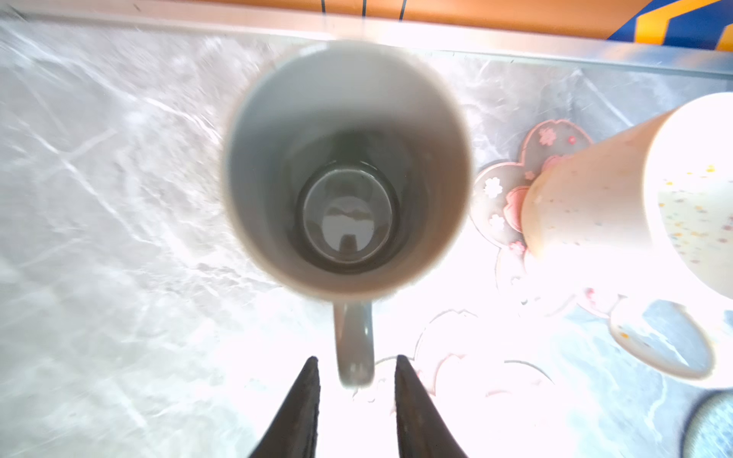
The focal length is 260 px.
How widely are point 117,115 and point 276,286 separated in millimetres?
181

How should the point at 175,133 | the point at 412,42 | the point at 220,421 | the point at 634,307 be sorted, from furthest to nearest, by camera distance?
the point at 412,42, the point at 175,133, the point at 220,421, the point at 634,307

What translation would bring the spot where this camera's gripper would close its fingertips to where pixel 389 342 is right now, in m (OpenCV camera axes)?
(0.025, 0.032, 0.099)

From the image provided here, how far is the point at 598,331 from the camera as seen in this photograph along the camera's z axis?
200mm

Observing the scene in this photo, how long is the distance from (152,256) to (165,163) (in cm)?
6.8

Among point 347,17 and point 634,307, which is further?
point 347,17

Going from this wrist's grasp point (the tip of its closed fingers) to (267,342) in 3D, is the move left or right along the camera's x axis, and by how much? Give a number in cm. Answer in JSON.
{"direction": "left", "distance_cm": 6.6}

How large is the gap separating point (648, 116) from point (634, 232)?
0.186 meters

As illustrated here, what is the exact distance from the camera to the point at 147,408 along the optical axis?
184 mm

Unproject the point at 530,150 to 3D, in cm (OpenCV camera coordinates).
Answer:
(14.4, -5.7, 21.3)

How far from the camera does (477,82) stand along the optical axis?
218 millimetres

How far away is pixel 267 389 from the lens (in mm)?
188

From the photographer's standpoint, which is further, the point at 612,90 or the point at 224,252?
the point at 612,90

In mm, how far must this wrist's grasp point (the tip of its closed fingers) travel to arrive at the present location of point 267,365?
124

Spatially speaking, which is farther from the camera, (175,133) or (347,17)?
(347,17)

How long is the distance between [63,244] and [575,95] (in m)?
0.427

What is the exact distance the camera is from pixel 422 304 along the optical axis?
0.647 ft

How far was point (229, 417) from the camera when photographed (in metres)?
0.185

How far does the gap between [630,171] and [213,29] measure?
0.298 metres

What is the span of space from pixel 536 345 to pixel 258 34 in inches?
12.75

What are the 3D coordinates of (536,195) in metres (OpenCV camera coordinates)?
(0.125, -0.019, 0.179)

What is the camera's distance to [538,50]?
22.9 centimetres

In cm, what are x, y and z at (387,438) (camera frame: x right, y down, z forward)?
(2.2, 14.5, 18.5)

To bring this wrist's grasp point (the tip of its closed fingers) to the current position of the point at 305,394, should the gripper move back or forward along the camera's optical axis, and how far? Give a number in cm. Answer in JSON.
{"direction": "back", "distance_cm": 2.0}

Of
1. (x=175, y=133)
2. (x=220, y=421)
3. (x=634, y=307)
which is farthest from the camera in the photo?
(x=175, y=133)

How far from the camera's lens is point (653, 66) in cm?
23.1

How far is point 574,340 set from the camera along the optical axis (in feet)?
0.650
